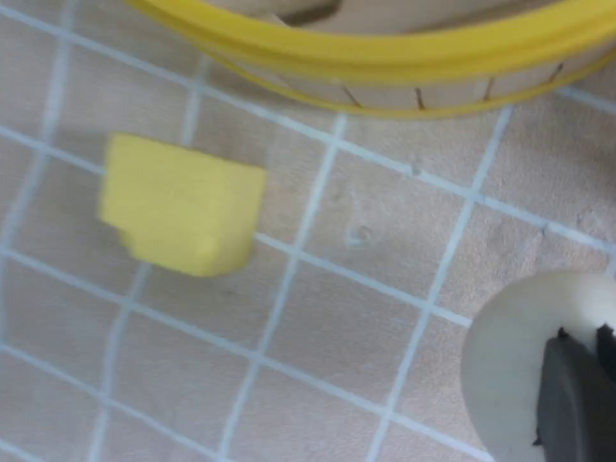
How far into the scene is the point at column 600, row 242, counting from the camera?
~17.7 cm
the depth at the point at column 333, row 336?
~20.1 cm
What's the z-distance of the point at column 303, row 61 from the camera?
~13.1 cm
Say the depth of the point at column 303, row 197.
~19.9 cm
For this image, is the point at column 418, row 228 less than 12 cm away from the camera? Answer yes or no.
No
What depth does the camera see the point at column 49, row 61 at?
~22.0 cm
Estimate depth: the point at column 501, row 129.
~18.1 cm
